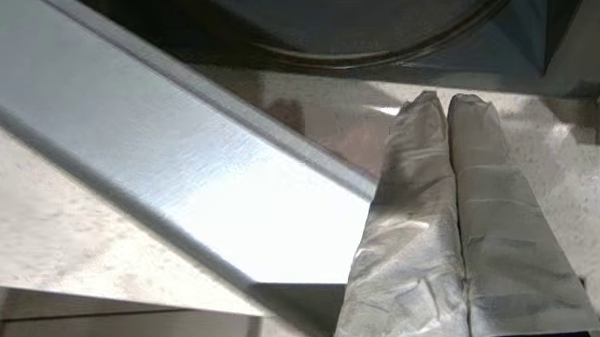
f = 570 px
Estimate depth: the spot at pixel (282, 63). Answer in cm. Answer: ~41.0 centimeters
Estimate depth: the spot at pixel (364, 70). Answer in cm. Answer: ~40.4 centimeters
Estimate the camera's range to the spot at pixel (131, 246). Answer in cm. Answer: ~40.8 centimeters
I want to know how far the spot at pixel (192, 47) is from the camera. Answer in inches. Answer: ~16.8 inches
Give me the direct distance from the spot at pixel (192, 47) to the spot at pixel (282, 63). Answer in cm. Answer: ~6.9 centimeters
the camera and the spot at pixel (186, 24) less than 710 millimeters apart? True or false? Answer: true
